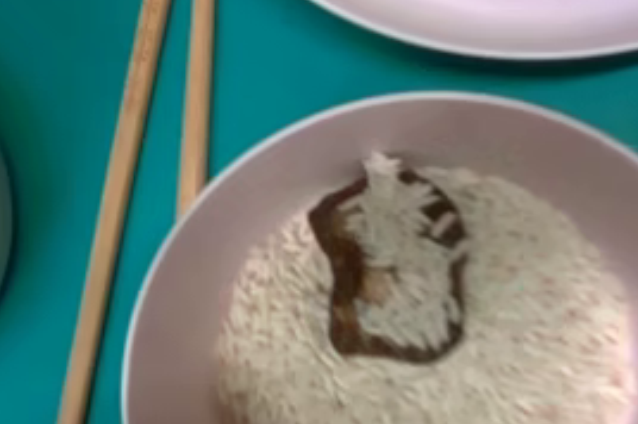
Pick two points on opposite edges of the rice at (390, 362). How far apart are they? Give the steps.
Physical size ≈ 9.1 cm
Edges: (218, 375), (629, 345)
Size in pixels = √((629 - 218)² + (375 - 345)²) = 412 px
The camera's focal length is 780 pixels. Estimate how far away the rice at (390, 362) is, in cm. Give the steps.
Depth = focal length · physical size / size in pixels = 780 · 9.1 / 412 = 17.2 cm
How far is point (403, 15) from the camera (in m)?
0.179
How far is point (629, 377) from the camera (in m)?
0.167
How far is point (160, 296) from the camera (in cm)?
16.6
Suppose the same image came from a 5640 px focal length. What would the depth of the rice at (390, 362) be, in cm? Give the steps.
Depth = focal length · physical size / size in pixels = 5640 · 9.1 / 412 = 124.6 cm
